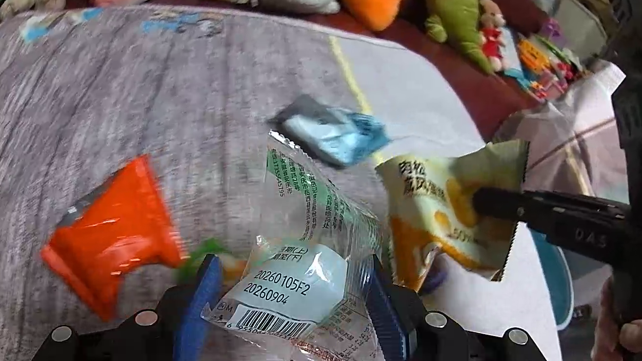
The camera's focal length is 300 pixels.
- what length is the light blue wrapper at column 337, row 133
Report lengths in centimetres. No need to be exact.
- about 11 centimeters
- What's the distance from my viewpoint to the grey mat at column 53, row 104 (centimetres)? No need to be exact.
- about 24 centimeters
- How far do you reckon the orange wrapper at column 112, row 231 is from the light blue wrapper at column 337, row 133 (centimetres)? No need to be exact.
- about 21 centimeters
